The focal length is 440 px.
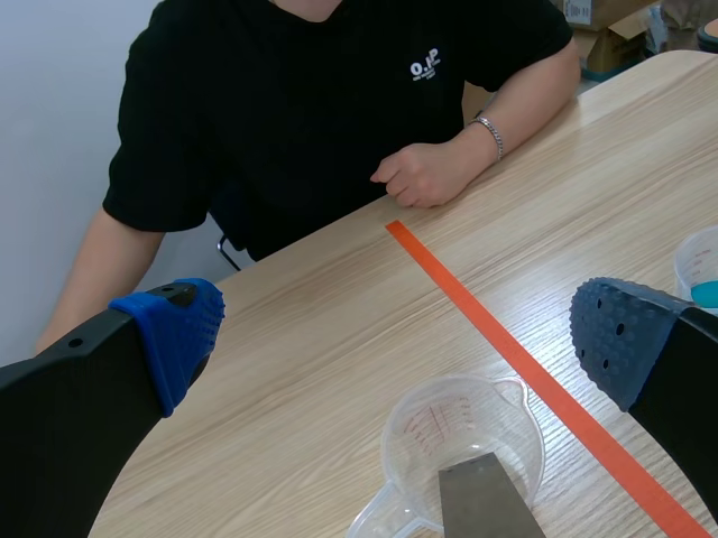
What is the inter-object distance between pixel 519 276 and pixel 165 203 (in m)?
0.417

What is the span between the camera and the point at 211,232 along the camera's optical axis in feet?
2.778

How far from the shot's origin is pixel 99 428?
75 millimetres

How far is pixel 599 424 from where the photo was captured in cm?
32.1

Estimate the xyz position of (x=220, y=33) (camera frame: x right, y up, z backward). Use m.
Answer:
(-0.154, 0.267, -0.474)

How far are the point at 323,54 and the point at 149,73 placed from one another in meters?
0.193

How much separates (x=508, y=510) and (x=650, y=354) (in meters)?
0.174

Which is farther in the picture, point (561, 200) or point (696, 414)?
point (561, 200)

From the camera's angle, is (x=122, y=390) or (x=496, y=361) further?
(x=496, y=361)

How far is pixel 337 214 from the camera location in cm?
63.6

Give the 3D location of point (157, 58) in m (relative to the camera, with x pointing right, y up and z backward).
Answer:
(-0.222, 0.239, -0.474)

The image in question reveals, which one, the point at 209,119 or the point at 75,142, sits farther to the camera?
the point at 75,142

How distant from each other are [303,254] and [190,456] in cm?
26.7

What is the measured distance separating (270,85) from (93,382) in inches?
19.48

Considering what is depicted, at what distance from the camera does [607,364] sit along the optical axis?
9.9 centimetres

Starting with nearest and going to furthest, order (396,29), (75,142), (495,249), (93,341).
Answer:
(93,341), (495,249), (396,29), (75,142)

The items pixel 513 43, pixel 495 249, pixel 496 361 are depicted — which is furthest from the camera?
pixel 513 43

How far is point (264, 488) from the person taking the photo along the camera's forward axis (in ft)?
1.189

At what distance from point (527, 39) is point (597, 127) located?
0.149 metres

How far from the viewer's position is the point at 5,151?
1.956 ft

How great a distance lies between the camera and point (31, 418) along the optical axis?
0.063m

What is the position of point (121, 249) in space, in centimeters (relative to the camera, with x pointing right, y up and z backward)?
(-29.8, 3.6, -54.2)

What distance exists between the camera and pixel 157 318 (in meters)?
0.088
